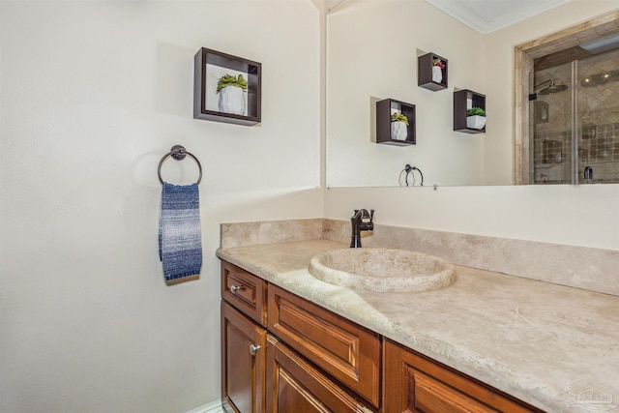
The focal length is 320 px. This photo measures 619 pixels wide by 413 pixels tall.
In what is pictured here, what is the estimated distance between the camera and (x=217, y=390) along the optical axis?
1466mm

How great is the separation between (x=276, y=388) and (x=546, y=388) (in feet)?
2.68

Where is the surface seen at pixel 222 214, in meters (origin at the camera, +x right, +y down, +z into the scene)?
(-0.39, 0.03, 1.47)

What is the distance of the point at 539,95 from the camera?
0.96 m

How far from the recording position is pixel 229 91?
1.35 m

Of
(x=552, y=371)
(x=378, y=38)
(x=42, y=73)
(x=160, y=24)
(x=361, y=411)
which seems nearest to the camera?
(x=552, y=371)

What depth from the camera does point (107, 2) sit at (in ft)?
3.95

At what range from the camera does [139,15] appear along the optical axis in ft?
4.15

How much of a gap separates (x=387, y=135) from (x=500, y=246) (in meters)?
0.69

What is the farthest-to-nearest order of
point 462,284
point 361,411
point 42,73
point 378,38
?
point 378,38 → point 42,73 → point 462,284 → point 361,411

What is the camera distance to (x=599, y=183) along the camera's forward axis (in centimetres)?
84

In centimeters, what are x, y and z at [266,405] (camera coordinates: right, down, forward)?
(-14, 67, 109)

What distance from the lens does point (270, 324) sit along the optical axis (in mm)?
1081

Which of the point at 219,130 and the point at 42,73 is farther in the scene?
the point at 219,130

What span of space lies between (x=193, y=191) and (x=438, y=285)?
0.97 metres

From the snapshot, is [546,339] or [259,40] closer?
[546,339]

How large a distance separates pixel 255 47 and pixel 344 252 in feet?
3.48

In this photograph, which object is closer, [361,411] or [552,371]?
[552,371]

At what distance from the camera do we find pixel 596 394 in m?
0.41

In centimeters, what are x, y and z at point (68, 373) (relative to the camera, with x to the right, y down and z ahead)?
(-86, 59, 115)

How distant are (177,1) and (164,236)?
0.97 metres

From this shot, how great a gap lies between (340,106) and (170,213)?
100 centimetres

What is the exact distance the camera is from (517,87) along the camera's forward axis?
101 centimetres
